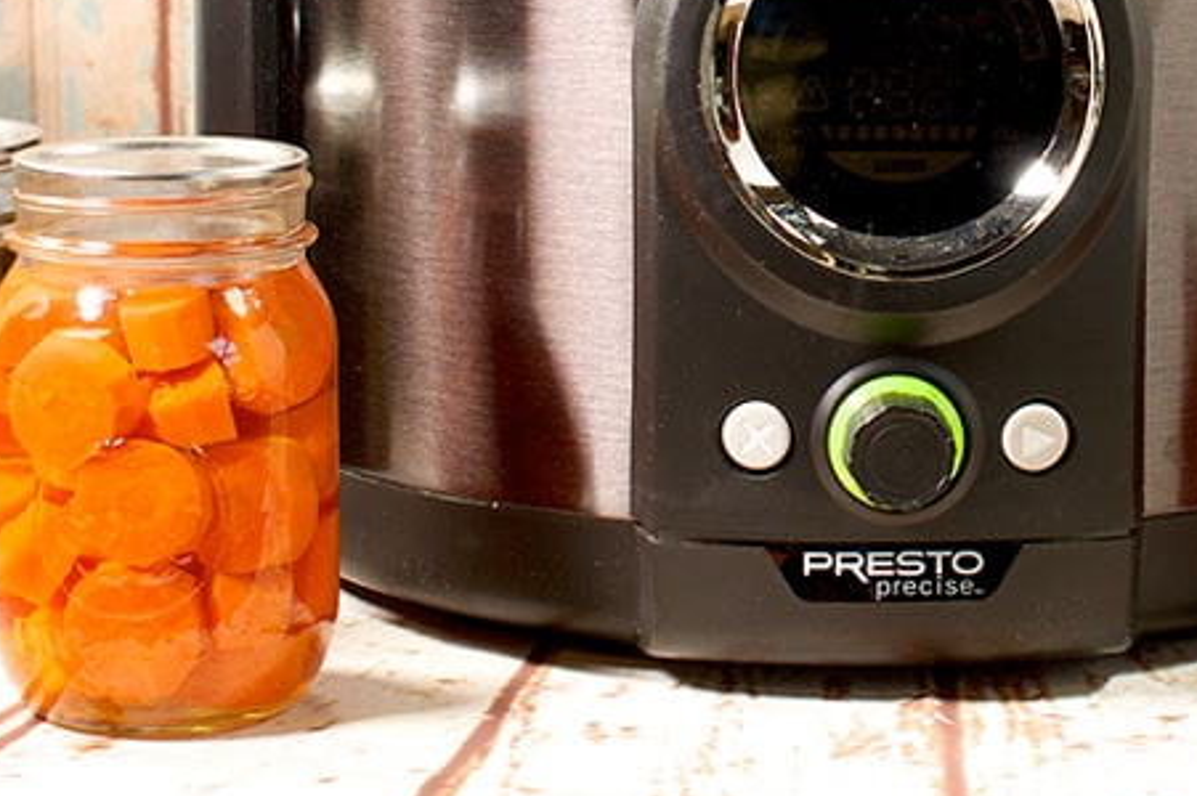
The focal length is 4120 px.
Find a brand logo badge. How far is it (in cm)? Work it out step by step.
Position in the image: (895, 571)
Edge pixels: (781, 571), (1007, 571)
Apparent size = 1007 - 781 = 226 px
Actual size ~ 5.5 cm
Depth = focal length * actual size / apparent size = 4120 * 5.5 / 226 = 100.3 cm
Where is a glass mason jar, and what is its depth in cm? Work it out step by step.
Position in the image: (163, 436)
Edge pixels: (157, 733), (163, 139)
Apparent size = sqrt((163 - 157)**2 + (733 - 139)**2) = 594 px
Actual size ~ 14.1 cm
Depth = focal length * actual size / apparent size = 4120 * 14.1 / 594 = 97.8 cm
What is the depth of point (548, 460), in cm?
102.7
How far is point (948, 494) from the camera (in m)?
1.002
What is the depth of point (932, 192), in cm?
100.4
